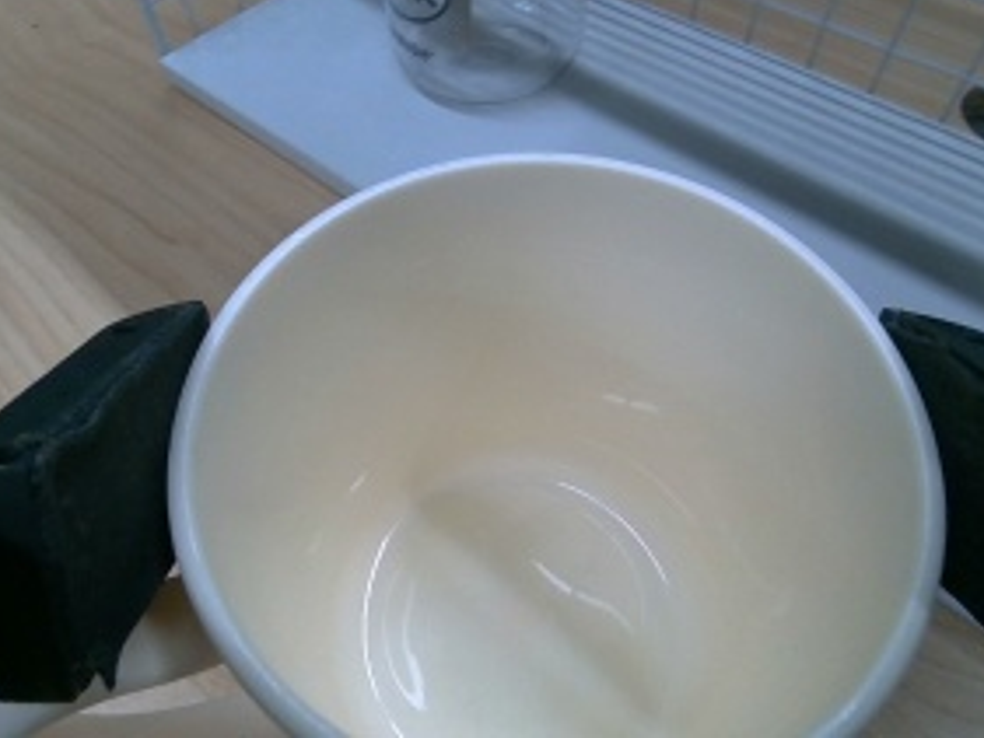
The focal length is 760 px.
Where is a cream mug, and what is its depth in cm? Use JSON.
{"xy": [555, 480], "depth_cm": 13.9}
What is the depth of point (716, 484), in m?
0.114
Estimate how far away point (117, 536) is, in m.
0.072
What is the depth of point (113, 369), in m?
0.075
